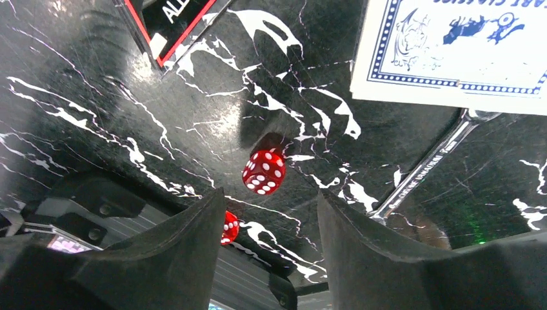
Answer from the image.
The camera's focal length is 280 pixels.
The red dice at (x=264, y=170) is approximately 0.021 meters in width.
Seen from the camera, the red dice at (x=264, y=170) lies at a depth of 0.144 meters.
